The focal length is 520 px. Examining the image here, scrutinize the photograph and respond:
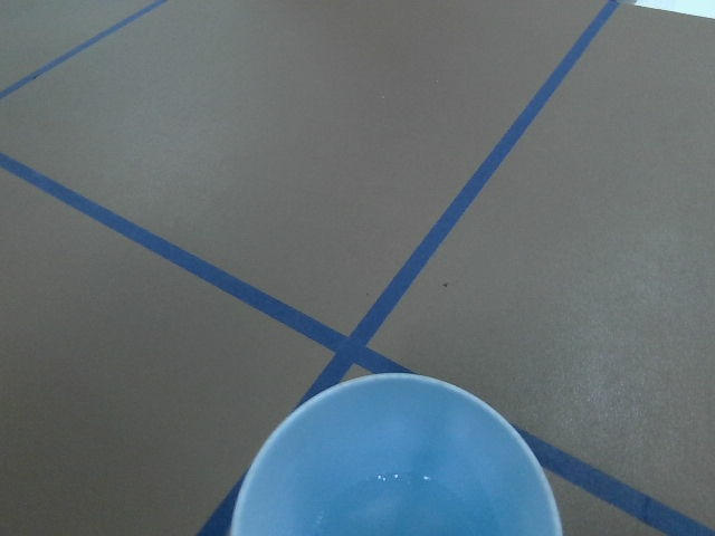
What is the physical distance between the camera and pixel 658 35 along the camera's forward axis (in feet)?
1.308

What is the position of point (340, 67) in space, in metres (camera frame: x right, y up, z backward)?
(-0.014, 0.158, -0.410)

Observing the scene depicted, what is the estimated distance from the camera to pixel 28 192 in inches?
13.61

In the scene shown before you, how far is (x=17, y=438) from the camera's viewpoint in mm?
234

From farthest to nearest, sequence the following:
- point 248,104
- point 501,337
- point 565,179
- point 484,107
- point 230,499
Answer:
point 248,104
point 484,107
point 565,179
point 501,337
point 230,499

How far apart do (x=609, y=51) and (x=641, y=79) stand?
4.1 centimetres

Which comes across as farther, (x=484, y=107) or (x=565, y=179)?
(x=484, y=107)

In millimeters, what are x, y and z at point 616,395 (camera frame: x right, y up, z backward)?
(112, -56, -222)

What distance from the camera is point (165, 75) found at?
16.82 inches

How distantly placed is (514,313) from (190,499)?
168 mm

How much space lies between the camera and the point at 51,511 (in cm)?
21.2

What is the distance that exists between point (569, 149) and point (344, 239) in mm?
156

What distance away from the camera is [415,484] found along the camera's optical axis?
7.71 inches

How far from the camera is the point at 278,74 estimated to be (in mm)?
413

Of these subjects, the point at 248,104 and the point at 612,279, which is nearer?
the point at 612,279

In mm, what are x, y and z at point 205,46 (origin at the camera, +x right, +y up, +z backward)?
(-134, 193, -452)

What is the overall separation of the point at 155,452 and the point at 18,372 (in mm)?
92

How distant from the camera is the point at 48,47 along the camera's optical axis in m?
0.479

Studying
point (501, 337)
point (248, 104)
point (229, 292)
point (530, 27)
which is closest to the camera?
point (501, 337)

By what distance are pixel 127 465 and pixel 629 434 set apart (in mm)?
212

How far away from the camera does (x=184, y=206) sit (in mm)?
323

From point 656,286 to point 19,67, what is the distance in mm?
531

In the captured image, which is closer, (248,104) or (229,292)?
(229,292)
